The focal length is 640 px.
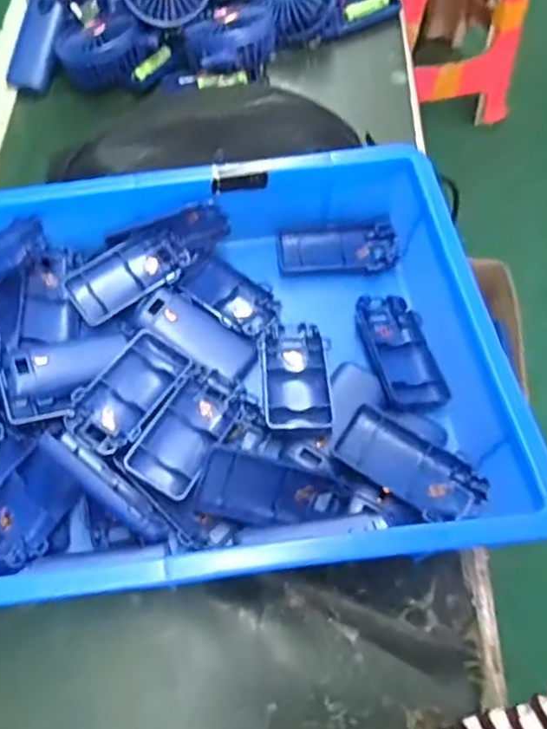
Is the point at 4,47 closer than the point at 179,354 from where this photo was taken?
No

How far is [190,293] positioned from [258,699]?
27.7 centimetres

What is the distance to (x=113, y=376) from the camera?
1.434ft

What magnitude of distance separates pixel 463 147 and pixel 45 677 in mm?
1535

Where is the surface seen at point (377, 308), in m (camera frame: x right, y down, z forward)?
(0.078, -0.045, 0.506)

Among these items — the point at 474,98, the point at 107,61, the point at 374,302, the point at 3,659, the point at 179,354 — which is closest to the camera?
the point at 3,659

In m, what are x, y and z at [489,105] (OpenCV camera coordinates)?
(0.503, -0.620, 1.562)

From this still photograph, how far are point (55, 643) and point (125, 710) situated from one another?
2.21 inches

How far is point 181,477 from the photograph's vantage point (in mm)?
410

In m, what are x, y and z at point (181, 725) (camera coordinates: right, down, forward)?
(-0.055, 0.207, 0.376)

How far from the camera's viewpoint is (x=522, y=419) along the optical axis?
39.3cm

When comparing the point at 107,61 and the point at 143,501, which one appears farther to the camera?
the point at 107,61

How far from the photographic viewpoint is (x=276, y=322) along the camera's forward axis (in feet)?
1.602

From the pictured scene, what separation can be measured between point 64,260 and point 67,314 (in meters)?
0.045

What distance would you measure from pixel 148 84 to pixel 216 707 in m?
0.542

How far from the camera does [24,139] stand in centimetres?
59.7

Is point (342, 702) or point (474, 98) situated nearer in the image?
point (342, 702)

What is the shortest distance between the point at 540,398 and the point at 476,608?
4.001 ft

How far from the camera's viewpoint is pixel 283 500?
0.418 m

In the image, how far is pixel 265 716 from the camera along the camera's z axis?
384mm

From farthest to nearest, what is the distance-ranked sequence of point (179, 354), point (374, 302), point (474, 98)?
point (474, 98)
point (374, 302)
point (179, 354)

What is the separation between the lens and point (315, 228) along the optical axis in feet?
1.744

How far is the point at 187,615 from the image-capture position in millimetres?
400
